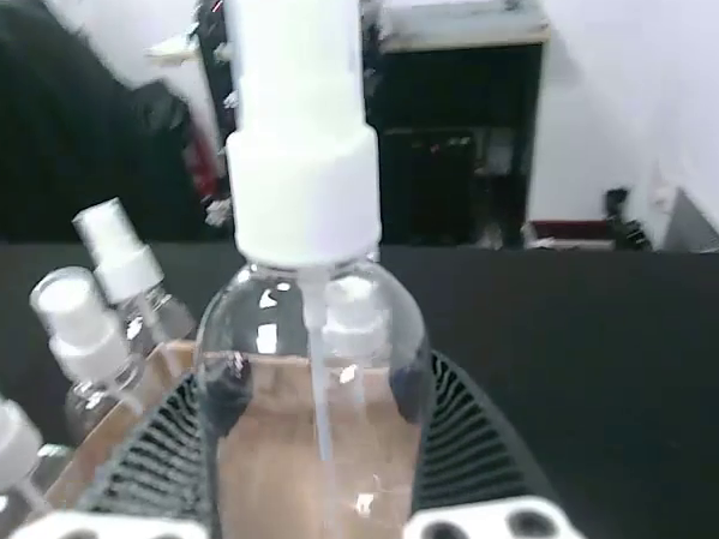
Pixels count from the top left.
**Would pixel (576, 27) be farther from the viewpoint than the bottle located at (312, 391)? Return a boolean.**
true

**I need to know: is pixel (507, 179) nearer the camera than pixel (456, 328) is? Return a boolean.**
false

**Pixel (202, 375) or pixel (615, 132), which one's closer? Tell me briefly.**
Should be pixel (202, 375).

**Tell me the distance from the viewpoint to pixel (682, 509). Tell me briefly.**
That's 0.236 m.

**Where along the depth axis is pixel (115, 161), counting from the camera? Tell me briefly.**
The depth is 0.908 m.

